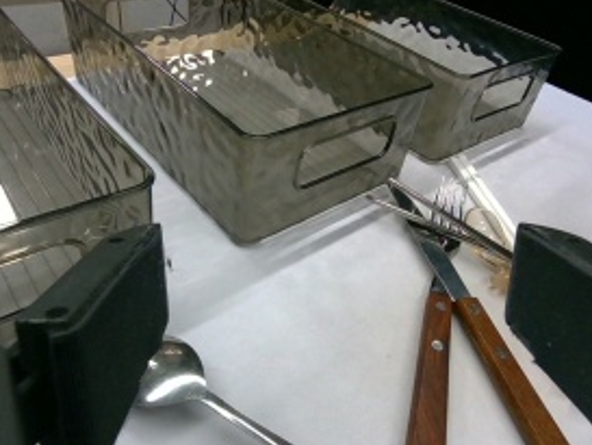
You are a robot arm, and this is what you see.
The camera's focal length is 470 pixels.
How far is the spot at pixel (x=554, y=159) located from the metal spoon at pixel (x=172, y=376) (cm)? ~37cm
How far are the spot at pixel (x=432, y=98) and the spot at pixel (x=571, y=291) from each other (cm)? ~30cm
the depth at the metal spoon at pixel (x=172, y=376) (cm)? ~20cm
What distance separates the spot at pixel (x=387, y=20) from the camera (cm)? ~54cm
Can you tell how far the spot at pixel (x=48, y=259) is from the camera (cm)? ~25cm
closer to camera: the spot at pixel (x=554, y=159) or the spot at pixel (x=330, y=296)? the spot at pixel (x=330, y=296)
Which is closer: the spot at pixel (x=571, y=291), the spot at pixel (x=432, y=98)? the spot at pixel (x=571, y=291)
